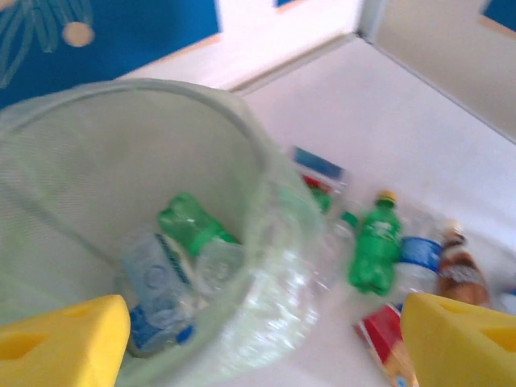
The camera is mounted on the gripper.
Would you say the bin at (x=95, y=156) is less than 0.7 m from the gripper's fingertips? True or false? True.
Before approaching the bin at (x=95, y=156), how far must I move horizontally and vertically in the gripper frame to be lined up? 0.179 m left, then 0.040 m down.
